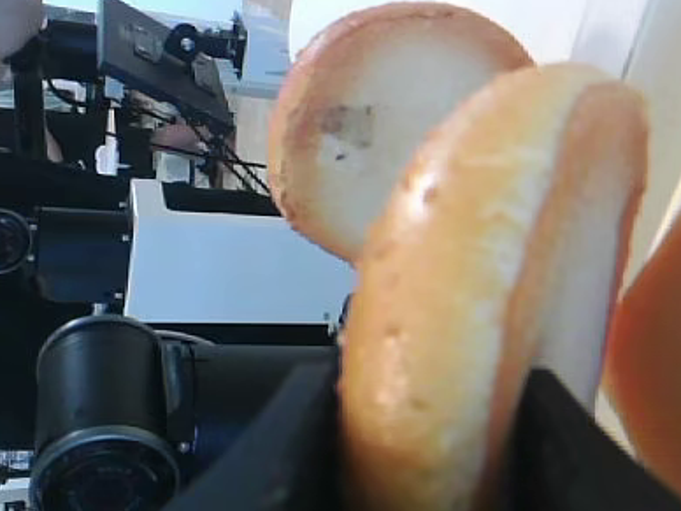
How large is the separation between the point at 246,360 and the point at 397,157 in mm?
196

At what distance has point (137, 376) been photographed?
1.378 feet

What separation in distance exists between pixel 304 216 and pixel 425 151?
0.172 metres

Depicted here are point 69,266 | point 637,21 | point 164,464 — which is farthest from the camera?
point 69,266

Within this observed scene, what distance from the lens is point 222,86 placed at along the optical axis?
1179 millimetres

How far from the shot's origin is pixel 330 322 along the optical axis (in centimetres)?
98.4

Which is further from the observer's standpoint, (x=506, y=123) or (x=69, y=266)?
(x=69, y=266)

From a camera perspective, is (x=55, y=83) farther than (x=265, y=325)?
Yes

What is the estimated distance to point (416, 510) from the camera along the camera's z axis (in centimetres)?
9.7

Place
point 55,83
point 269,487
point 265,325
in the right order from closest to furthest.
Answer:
1. point 269,487
2. point 265,325
3. point 55,83

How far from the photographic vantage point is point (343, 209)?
0.913 ft

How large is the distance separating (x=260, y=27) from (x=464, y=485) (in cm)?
108.9

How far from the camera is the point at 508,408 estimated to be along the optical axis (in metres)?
0.098

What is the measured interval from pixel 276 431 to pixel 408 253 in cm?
2.5

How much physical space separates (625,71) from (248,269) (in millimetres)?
738

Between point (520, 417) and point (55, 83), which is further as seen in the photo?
point (55, 83)

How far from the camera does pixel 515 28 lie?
0.342 m

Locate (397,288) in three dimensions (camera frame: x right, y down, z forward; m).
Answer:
(0.007, 0.004, 0.099)

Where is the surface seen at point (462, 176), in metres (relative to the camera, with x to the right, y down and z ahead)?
(0.015, -0.009, 0.101)

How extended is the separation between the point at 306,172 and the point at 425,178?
6.69 inches

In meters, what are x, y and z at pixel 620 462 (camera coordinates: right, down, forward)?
(0.029, 0.022, 0.088)

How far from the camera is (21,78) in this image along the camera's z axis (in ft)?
4.608

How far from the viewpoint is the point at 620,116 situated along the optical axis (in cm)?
12.0
